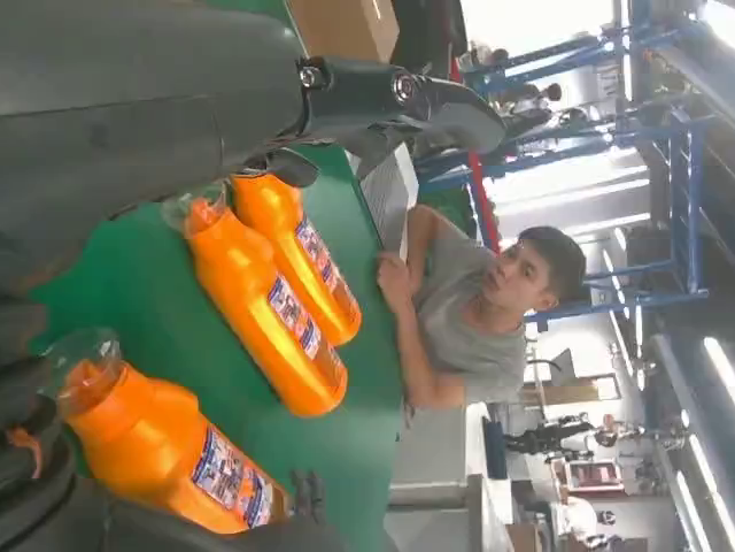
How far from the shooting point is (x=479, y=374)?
3.309ft

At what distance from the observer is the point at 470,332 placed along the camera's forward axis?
1.02 metres

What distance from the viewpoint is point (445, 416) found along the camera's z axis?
1638 mm

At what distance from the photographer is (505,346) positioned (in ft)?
3.34

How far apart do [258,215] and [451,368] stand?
64.1 centimetres

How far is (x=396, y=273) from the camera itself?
96.2 centimetres

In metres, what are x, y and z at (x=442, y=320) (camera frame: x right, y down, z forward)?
(0.158, 0.093, 1.040)

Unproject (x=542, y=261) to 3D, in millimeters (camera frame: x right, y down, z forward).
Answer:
(323, -26, 909)

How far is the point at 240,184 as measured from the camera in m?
0.51

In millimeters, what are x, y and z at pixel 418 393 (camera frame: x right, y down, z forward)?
(103, 237, 998)

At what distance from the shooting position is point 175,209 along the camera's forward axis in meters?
0.42

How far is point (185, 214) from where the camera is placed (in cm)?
42.2

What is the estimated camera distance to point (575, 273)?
3.001 ft
